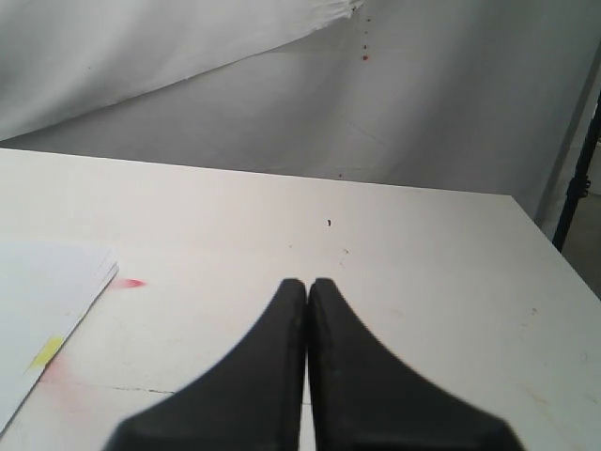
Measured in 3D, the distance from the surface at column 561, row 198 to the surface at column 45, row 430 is 1023 mm.
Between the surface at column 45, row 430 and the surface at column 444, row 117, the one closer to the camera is the surface at column 45, row 430.
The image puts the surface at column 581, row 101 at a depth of 913 mm.
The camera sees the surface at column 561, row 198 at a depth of 1003 mm.
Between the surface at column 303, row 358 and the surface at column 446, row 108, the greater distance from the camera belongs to the surface at column 446, row 108.
